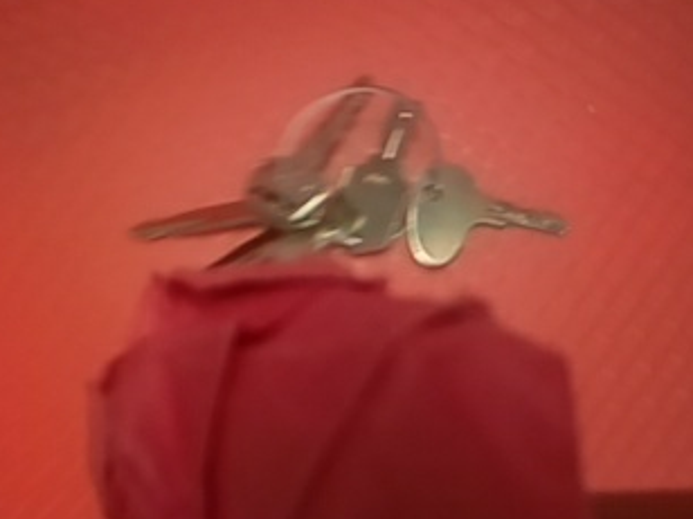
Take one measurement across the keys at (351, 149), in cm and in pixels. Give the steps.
Actual size ≈ 5.4 cm
Edges: (348, 252), (353, 83)
Size in the image = √((353 − 348)² + (252 − 83)²) = 169 px
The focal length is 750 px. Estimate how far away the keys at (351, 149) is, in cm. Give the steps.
Depth = focal length × actual size ÷ size in the image = 750 × 5.4 ÷ 169 = 24.0 cm
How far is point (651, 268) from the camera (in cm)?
24.1
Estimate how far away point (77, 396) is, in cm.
24.3
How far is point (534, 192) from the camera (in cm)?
23.9
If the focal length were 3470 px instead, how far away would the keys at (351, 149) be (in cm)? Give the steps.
Depth = focal length × actual size ÷ size in the image = 3470 × 5.4 ÷ 169 = 110.9 cm
